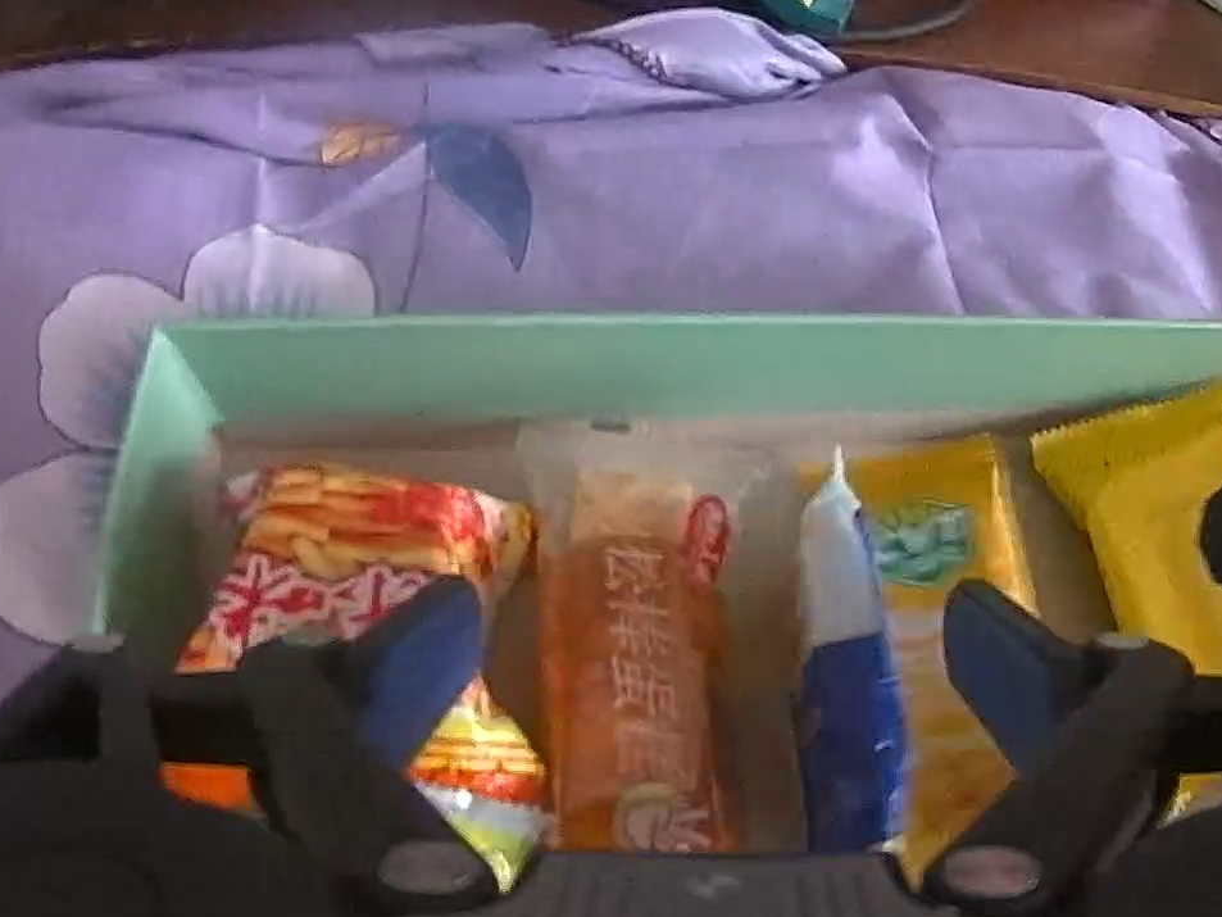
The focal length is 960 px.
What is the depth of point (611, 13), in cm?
34.9
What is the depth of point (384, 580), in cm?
17.5
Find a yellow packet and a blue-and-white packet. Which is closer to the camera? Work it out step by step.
Yellow packet: pixel (1161, 514), depth ~ 24.4 cm
Blue-and-white packet: pixel (846, 681), depth ~ 20.6 cm
Compare the depths: 20.6 < 24.4
Answer: blue-and-white packet
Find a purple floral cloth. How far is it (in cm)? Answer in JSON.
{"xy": [699, 181], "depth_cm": 31.1}
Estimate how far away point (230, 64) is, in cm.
31.3
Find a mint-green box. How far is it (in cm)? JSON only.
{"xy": [776, 350], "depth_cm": 22.9}
